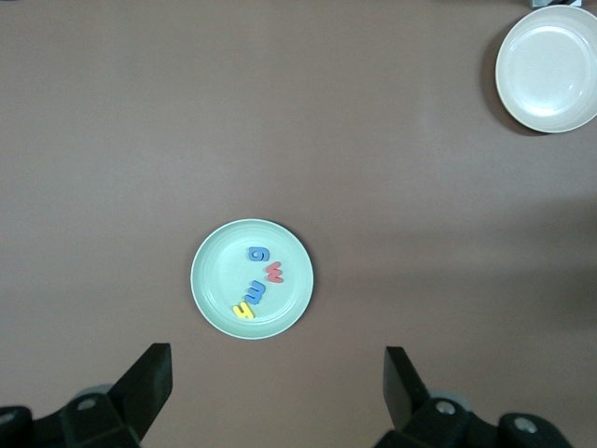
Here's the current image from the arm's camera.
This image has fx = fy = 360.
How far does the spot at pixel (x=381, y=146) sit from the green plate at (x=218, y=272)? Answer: ~13.6 in
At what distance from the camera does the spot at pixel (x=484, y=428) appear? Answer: Maybe 4.1 in.
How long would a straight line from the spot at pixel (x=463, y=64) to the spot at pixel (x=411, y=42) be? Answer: Around 3.7 in, point to point.
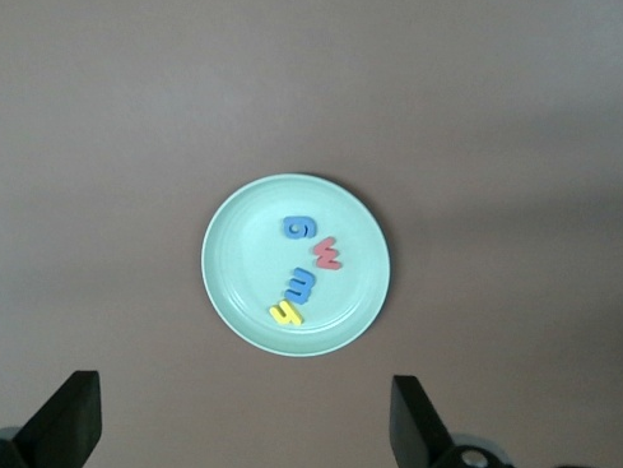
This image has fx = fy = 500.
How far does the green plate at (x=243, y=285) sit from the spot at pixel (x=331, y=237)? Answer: ~4.5 in
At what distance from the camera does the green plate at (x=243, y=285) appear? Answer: Maybe 21.8 in.
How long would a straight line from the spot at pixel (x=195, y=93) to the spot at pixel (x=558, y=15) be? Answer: Around 14.1 in, point to point.
